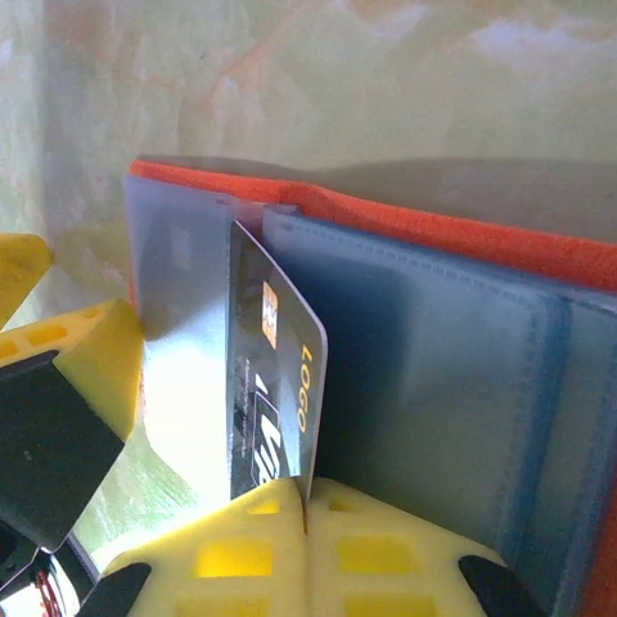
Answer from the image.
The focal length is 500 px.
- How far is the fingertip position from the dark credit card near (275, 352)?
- Around 29 mm.
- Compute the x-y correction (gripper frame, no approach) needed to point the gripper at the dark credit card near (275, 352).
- 6 mm left, 22 mm up.
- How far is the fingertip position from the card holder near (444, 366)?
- Around 38 mm.
